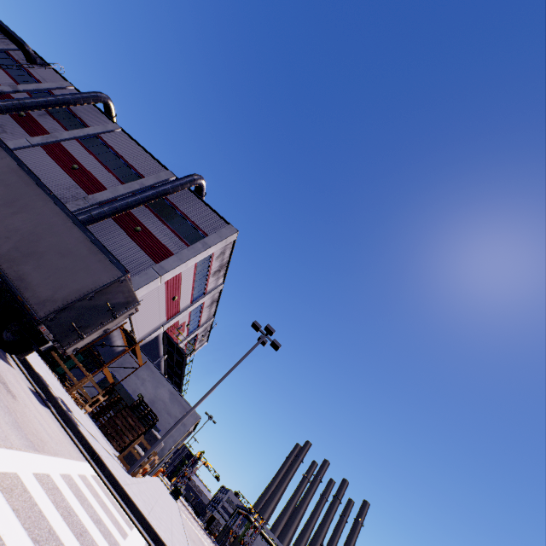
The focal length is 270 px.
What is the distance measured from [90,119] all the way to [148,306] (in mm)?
19872

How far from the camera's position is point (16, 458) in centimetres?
433

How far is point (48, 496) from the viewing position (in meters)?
4.38

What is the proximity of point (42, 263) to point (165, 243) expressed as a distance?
38.4ft

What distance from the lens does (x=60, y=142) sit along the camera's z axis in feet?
75.9

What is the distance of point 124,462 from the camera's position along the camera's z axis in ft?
42.5

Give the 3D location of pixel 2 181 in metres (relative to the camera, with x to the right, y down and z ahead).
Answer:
(-10.18, -3.46, 10.30)

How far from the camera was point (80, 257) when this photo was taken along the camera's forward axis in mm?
9266

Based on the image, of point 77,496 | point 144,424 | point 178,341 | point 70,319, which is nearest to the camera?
point 77,496

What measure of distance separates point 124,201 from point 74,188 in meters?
5.23

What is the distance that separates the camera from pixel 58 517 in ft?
13.7

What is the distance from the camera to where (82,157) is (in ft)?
75.1

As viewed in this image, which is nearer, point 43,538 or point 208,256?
point 43,538

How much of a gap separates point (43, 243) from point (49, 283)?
173 centimetres

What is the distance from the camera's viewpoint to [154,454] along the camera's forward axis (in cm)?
1345

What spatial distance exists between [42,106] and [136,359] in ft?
74.5

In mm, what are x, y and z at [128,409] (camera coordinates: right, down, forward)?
(-9783, 9263, 18469)

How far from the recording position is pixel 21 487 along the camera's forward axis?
3828 mm

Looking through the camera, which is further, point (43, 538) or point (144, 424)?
point (144, 424)

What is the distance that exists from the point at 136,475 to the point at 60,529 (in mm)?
12346

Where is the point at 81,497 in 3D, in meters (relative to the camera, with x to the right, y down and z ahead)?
(-4.00, 4.69, 5.70)

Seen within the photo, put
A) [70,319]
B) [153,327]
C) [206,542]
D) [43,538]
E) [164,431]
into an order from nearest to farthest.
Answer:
[43,538]
[70,319]
[164,431]
[153,327]
[206,542]
